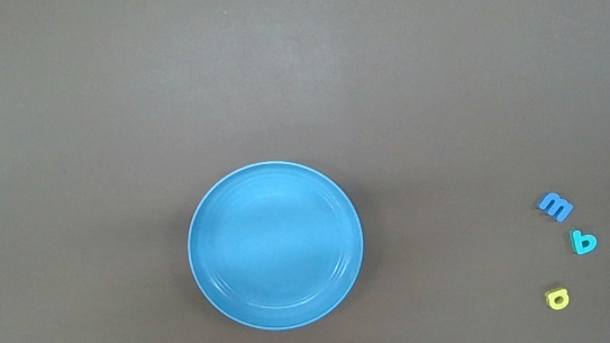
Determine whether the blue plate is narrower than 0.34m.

yes

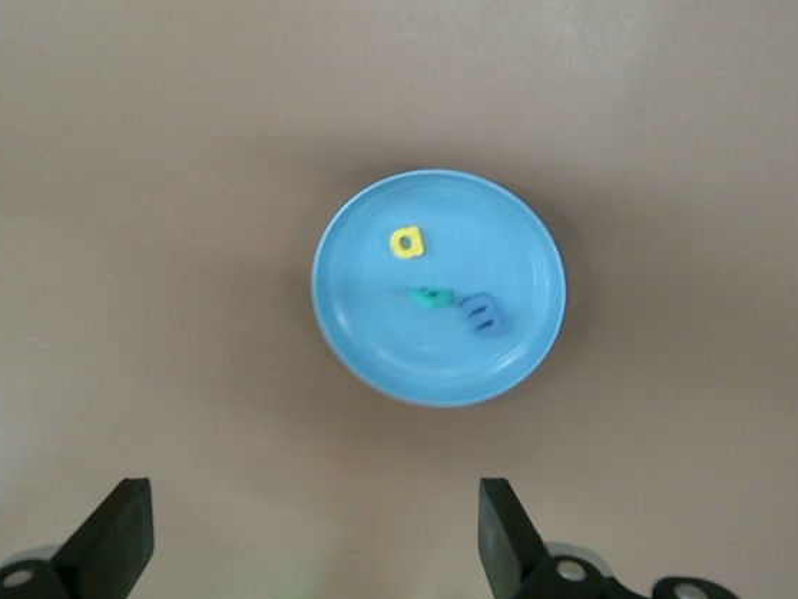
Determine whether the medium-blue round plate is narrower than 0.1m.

no

